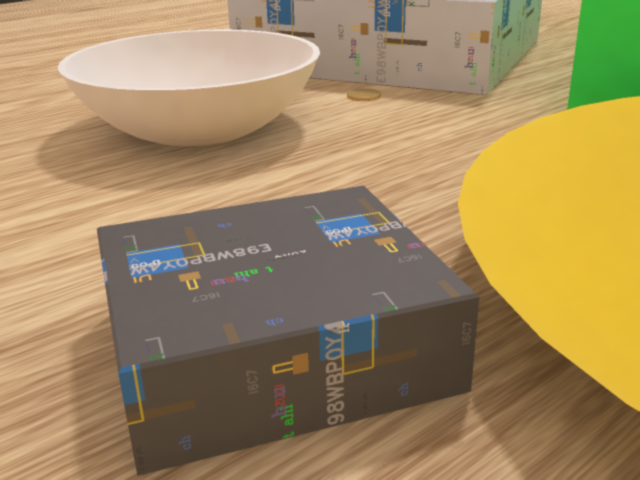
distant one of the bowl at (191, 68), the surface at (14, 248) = bowl at (191, 68)
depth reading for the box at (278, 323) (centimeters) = 15.4
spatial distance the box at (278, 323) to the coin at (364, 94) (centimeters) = 26.8
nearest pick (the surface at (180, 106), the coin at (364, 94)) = surface at (180, 106)
